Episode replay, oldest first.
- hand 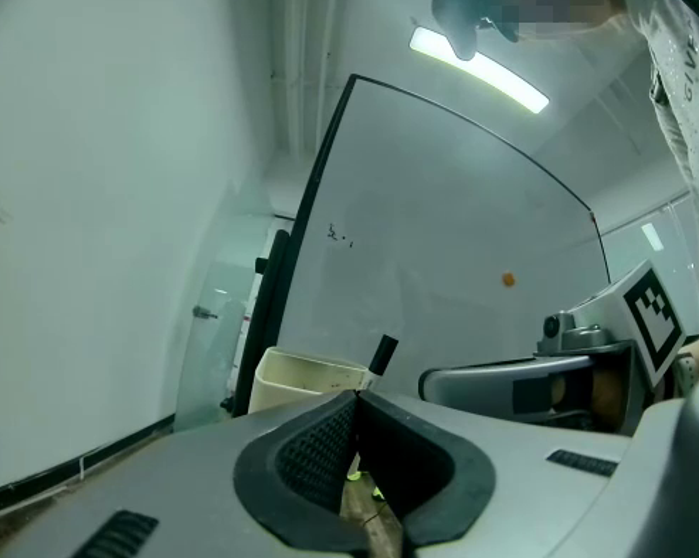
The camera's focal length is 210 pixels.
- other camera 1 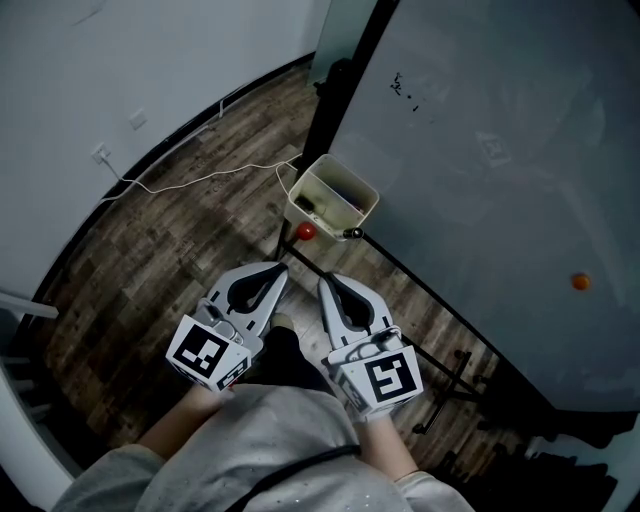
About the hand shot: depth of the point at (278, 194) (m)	2.74
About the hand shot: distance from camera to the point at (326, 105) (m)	2.25
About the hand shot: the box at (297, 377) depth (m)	0.23
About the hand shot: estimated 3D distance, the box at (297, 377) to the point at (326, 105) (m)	3.04
